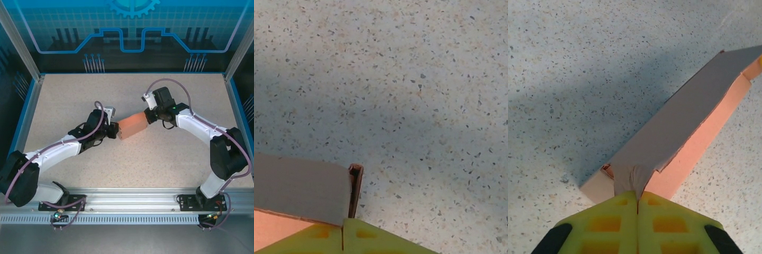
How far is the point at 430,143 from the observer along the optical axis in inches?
9.07

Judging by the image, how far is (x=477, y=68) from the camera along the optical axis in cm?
25.0

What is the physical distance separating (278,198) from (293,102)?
5.60 inches

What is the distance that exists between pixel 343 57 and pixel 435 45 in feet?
0.249

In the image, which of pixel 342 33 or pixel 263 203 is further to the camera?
pixel 342 33

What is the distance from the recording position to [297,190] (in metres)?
0.100

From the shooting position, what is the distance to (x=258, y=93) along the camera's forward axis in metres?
0.226

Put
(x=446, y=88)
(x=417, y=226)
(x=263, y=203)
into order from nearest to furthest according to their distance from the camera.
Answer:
(x=263, y=203) → (x=417, y=226) → (x=446, y=88)

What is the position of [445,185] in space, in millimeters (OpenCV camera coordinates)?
(46, 43, 224)

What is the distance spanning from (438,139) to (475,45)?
0.284 feet

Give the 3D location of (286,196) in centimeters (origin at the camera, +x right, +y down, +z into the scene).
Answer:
(-3.2, 2.3, 9.7)

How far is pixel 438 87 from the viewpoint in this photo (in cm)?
24.2

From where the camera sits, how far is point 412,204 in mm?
218

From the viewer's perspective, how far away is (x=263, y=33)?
24.0 centimetres

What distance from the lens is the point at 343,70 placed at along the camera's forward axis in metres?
0.238

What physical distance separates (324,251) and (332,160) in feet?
0.498

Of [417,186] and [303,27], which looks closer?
[417,186]

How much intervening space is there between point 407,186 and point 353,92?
8.2 cm

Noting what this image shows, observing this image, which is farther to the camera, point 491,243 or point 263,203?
point 491,243

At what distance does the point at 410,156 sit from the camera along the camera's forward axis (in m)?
0.226

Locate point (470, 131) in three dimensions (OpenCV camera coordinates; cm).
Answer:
(6.6, 0.3, 23.6)

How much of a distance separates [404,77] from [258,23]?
13.2cm

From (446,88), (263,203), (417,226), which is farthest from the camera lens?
(446,88)
